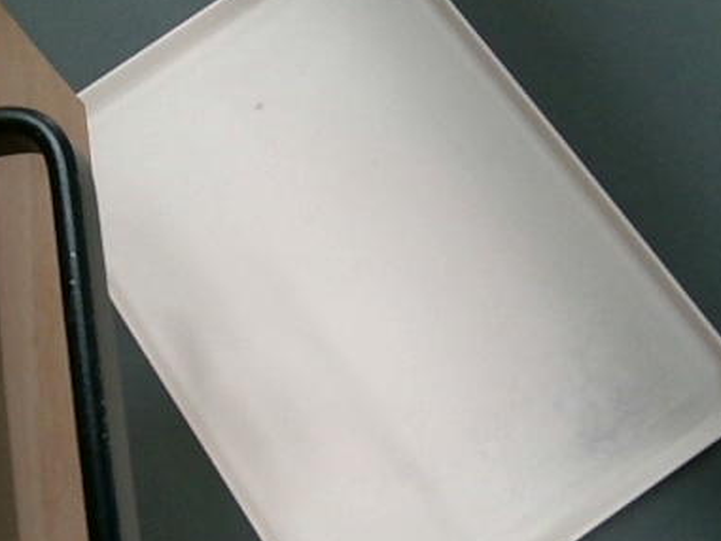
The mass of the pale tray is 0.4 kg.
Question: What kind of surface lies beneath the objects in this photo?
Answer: They are on a plain, dark grey surface.

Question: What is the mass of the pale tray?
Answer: 0.4 kg

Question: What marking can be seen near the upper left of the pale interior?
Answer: A small dark speck

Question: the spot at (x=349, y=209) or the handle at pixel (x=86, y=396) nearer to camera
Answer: The handle at pixel (x=86, y=396)

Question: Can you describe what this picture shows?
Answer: A shallow, pale, empty tray lies at an angle on a dark surface, with part of a wooden object and a curved black bar at the left edge.

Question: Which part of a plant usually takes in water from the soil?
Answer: The roots usually take in water from the soil.

